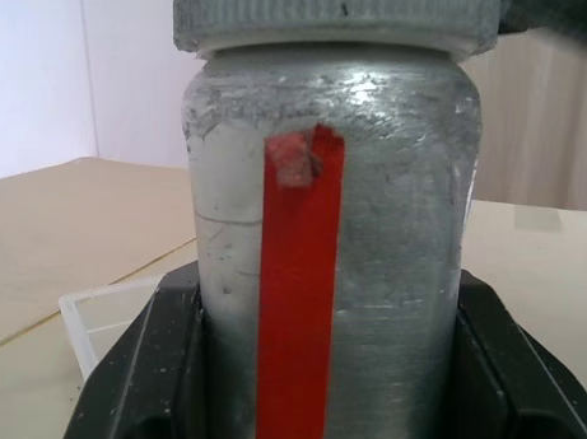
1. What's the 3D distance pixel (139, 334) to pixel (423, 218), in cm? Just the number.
4
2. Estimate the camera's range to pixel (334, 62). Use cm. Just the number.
6
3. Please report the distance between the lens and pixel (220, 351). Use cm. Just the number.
7
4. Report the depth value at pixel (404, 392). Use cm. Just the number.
7
